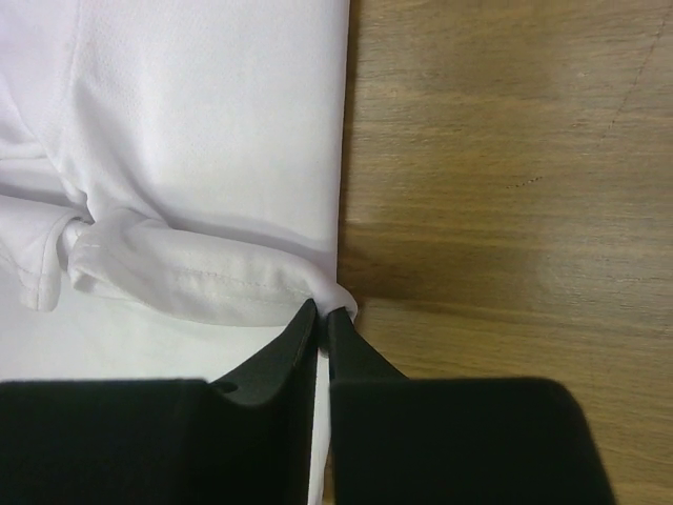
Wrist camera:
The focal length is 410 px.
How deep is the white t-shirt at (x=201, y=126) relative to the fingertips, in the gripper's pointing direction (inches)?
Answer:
The white t-shirt at (x=201, y=126) lies ahead of the gripper tips, along the gripper axis, by 1.9 in.
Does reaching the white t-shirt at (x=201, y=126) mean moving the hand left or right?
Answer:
The lateral correction needed for the white t-shirt at (x=201, y=126) is to the left.
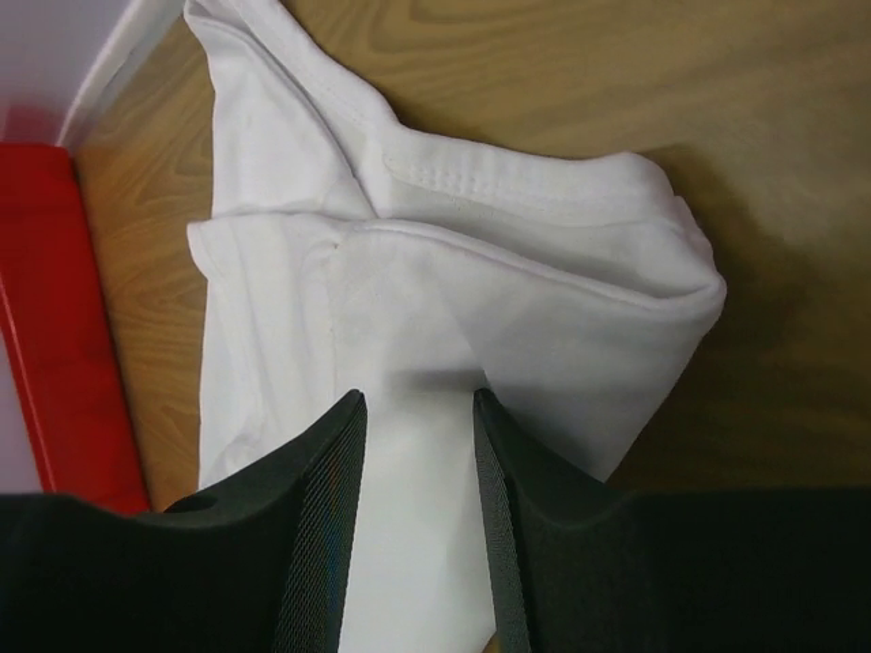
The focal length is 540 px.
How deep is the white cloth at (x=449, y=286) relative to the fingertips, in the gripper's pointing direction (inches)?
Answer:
The white cloth at (x=449, y=286) lies ahead of the gripper tips, along the gripper axis, by 0.6 in.
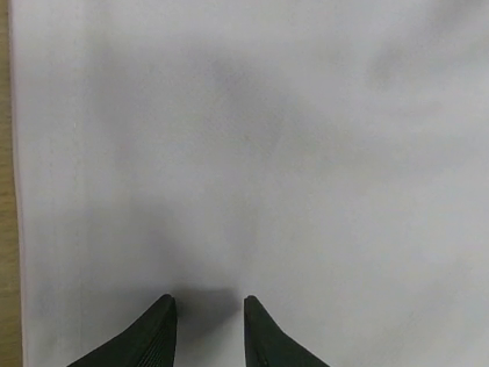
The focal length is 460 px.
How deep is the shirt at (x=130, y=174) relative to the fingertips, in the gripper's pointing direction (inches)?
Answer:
The shirt at (x=130, y=174) lies ahead of the gripper tips, along the gripper axis, by 1.0 in.
